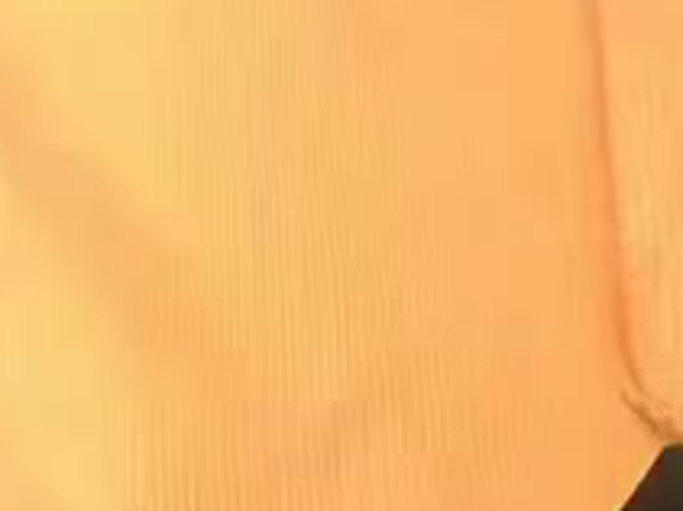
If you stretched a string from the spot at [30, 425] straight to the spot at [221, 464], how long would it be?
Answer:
They're about 5 cm apart.
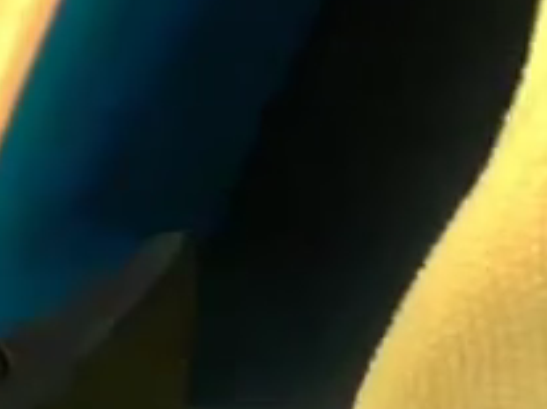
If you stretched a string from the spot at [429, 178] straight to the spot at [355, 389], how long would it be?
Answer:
They're about 5 cm apart.
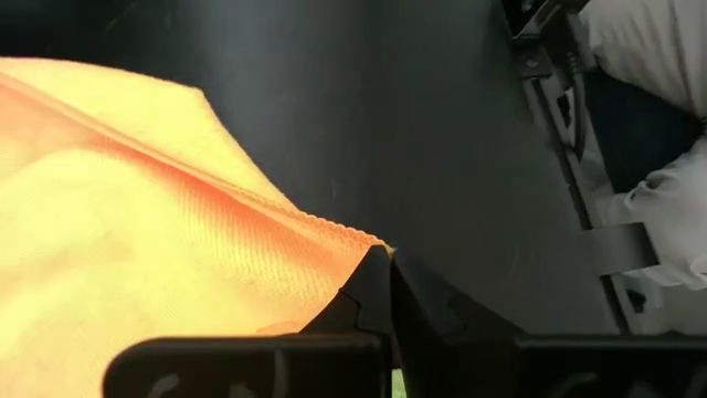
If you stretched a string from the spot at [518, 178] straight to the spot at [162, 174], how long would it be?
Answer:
They're about 20 cm apart.
